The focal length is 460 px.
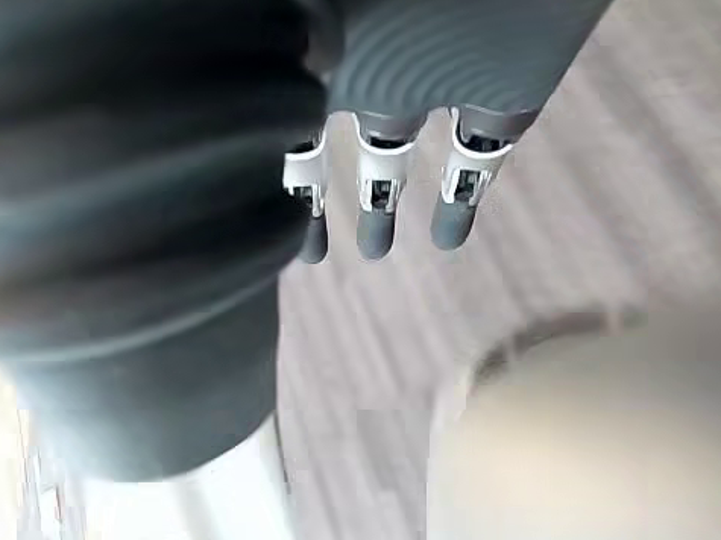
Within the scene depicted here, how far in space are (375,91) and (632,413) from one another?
0.11 m

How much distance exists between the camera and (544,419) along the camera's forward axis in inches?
5.61

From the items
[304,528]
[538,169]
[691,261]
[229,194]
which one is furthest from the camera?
[304,528]

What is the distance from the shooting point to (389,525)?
665 millimetres

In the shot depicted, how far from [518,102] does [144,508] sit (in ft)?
0.34

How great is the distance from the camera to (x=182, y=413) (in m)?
0.07

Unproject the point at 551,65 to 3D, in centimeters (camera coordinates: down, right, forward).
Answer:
(-3.9, 3.7, 9.3)

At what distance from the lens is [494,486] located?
0.443 ft

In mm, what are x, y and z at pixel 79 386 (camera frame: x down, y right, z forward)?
(16, -38, 59)

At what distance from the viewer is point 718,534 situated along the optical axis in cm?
9.8

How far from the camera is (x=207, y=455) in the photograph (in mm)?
71

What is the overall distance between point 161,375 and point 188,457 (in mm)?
16

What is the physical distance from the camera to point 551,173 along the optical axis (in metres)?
0.61

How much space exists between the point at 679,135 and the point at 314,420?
2.107 feet

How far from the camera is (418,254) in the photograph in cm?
70.5

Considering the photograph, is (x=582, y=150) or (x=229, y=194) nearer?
(x=229, y=194)

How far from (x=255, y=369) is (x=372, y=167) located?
9.7 cm

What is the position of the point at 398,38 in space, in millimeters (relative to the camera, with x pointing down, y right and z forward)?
(-36, 6, 75)

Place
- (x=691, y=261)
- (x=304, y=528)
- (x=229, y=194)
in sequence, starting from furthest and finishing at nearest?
(x=304, y=528)
(x=691, y=261)
(x=229, y=194)

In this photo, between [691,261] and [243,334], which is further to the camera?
[691,261]

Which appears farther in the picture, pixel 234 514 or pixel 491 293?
pixel 491 293

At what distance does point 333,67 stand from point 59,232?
0.04m

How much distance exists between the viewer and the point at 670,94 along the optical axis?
0.55 meters
